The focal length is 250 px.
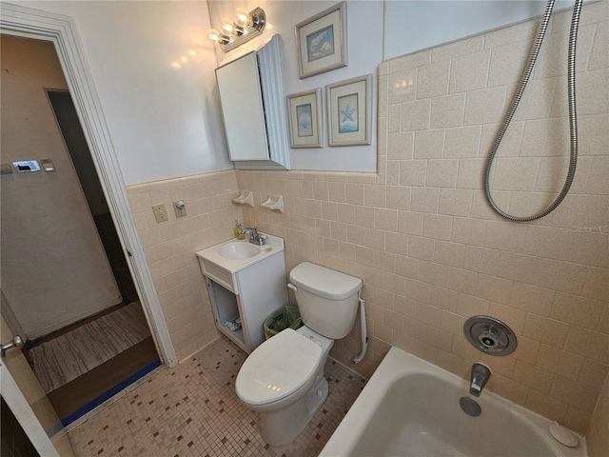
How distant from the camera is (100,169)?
1.34 meters

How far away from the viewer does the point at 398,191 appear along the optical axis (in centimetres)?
112

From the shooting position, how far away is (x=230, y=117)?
1607 mm

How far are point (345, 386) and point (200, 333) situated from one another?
1.13m

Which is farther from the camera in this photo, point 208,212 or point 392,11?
point 208,212

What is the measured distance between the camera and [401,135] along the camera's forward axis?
3.43 ft

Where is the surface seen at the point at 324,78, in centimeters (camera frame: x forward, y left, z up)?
(120, -10, 72)

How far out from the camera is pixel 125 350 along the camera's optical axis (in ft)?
6.43

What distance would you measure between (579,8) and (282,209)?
1.38 metres

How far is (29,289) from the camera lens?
6.70 ft

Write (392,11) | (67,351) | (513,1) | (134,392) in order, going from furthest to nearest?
(67,351), (134,392), (392,11), (513,1)

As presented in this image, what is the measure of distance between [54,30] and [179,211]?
0.99 meters

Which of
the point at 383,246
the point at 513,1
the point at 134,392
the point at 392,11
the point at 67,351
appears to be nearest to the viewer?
the point at 513,1

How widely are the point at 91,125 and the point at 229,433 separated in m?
1.77

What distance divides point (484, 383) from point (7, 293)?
3.23 m

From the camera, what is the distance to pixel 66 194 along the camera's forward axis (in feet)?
6.95

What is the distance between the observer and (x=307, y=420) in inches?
55.1

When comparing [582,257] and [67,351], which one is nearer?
[582,257]

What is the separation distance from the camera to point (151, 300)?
1627 millimetres

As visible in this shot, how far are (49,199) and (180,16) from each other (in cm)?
177

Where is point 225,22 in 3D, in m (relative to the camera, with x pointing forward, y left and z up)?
(1.43, 0.45, 1.17)

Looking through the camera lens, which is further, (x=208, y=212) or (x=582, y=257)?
(x=208, y=212)

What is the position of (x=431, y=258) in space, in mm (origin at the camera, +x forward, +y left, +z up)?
(1108, -560, -132)
